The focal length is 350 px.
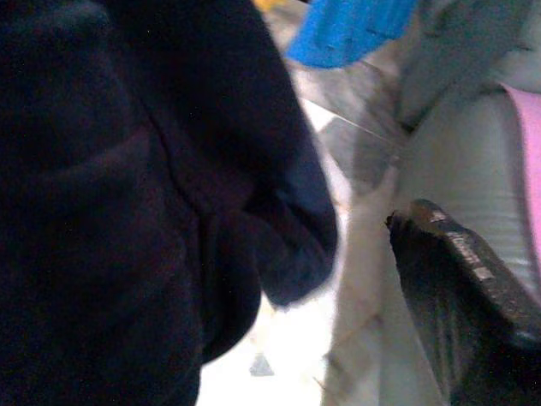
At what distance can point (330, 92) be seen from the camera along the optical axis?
1048 millimetres

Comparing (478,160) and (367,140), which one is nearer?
(478,160)

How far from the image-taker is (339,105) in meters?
1.03

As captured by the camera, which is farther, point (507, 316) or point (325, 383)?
point (325, 383)

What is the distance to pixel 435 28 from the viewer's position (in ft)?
2.84

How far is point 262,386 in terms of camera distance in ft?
2.27

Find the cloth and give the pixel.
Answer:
(109, 211)

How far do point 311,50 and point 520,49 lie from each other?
0.45 meters

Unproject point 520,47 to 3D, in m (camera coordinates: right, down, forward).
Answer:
(0.388, -0.241, 0.534)

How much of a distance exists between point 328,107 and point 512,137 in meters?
0.56

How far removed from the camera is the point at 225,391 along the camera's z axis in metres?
0.67

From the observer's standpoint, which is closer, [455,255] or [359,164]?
[455,255]

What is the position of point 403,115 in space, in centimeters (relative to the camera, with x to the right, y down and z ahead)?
(37.4, -24.7, 96.9)

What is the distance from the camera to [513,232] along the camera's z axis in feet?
1.53

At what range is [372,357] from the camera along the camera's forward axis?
0.77 meters

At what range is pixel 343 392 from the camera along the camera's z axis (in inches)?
28.75

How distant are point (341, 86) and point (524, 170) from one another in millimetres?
671
